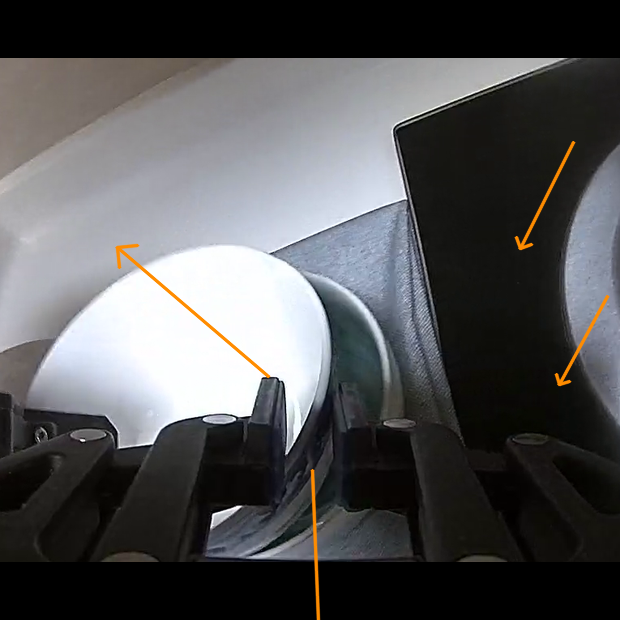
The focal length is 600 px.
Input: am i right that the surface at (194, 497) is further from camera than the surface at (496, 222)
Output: no
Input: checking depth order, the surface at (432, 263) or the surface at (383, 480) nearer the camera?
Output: the surface at (383, 480)
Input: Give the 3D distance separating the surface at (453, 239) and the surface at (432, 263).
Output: approx. 1.7 centimeters
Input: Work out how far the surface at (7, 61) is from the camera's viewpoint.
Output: approx. 38.8 centimeters
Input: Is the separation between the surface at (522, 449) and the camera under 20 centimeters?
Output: yes
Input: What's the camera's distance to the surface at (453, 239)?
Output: approx. 28.4 centimeters
